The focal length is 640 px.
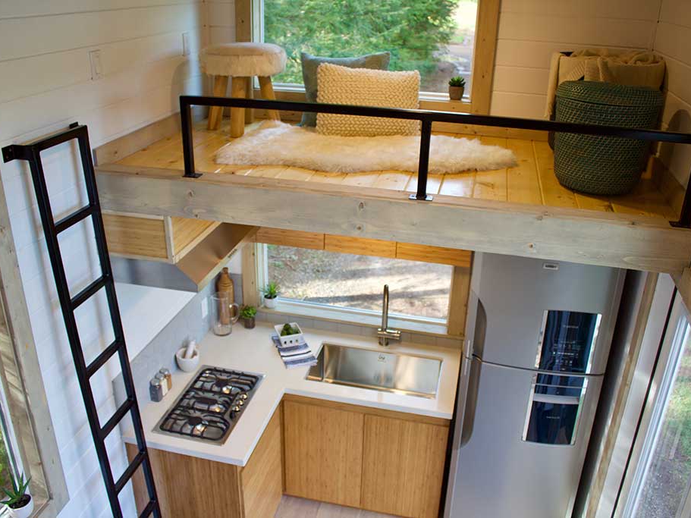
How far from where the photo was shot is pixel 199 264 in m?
3.01

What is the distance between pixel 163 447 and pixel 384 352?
4.56 ft

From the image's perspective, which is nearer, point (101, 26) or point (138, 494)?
point (101, 26)

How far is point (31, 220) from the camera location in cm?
217

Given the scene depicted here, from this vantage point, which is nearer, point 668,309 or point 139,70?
point 668,309

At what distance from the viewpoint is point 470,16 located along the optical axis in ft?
10.5

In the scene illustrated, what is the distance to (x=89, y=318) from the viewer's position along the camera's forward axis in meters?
2.59

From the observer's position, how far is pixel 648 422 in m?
2.46

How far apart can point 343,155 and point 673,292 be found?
1389 mm

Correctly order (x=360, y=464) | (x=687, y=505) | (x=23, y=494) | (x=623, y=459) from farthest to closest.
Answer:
(x=360, y=464) → (x=623, y=459) → (x=23, y=494) → (x=687, y=505)

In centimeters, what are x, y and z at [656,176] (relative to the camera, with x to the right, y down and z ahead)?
(126, -33, 258)

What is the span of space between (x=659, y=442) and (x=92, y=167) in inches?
92.1

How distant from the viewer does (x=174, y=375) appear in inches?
137

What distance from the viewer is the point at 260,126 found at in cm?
330

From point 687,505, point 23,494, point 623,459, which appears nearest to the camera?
point 687,505

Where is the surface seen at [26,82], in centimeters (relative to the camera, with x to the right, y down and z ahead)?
(-104, -57, 206)

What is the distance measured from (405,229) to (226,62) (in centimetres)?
125

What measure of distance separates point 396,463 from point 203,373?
1.17 m

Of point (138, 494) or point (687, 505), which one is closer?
point (687, 505)

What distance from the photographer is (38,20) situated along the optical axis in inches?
82.5

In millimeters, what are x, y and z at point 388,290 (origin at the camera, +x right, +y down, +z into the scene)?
(262, 193, 3867)

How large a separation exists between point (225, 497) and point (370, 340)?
4.20 feet

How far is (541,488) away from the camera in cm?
330
